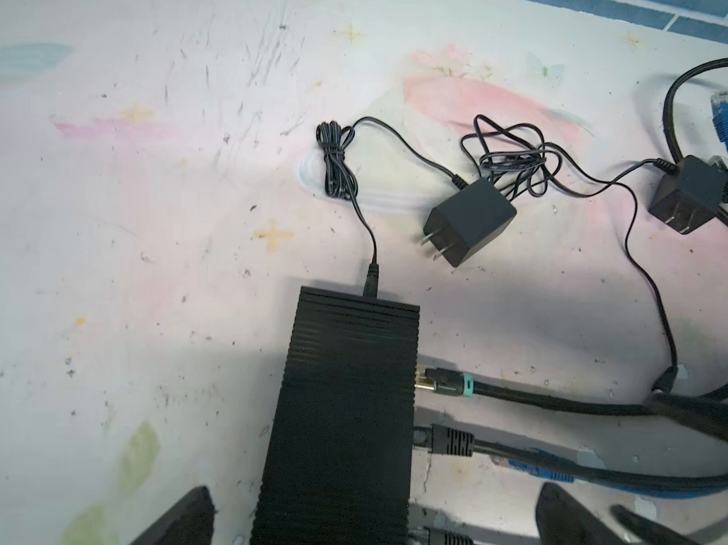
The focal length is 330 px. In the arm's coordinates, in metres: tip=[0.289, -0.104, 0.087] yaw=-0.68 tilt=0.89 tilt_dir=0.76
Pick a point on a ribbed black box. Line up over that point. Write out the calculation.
Ribbed black box: at (331, 516)
Where the gripper would land: (347, 488)
Error right in the picture ≈ -0.007 m
Error up in the picture ≈ -0.009 m
Picture right, in the arm's axes = (cos(yaw), sin(yaw)) = (cos(-0.68), sin(-0.68)) = (0.778, -0.629)
Picture up, in the arm's axes = (-sin(yaw), cos(yaw)) = (0.629, 0.778)
Move = error right · picture right + error up · picture up = -0.007 · (0.778, -0.629) + (-0.009) · (0.629, 0.778) = (-0.011, -0.003) m
New position = tip + move = (0.289, -0.104) + (-0.011, -0.003) = (0.278, -0.107) m
Length of the move = √((-0.011)² + (-0.003)²) = 0.011 m
Lined up already (within 0.02 m)? 0.011 < 0.02, so yes
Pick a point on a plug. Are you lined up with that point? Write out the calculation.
Plug: at (474, 215)
Where the gripper would land: (347, 488)
Error right in the picture ≈ 0.077 m
Error up in the picture ≈ 0.146 m
Picture right, in the arm's axes = (cos(yaw), sin(yaw)) = (cos(-0.68), sin(-0.68)) = (0.778, -0.629)
Picture up, in the arm's axes = (-sin(yaw), cos(yaw)) = (0.629, 0.778)
Move = error right · picture right + error up · picture up = 0.077 · (0.778, -0.629) + 0.146 · (0.629, 0.778) = (0.152, 0.065) m
New position = tip + move = (0.289, -0.104) + (0.152, 0.065) = (0.441, -0.039) m
Length of the move = √(0.152² + 0.065²) = 0.165 m
Lined up (within 0.02 m)? 0.165 ≥ 0.02, so no
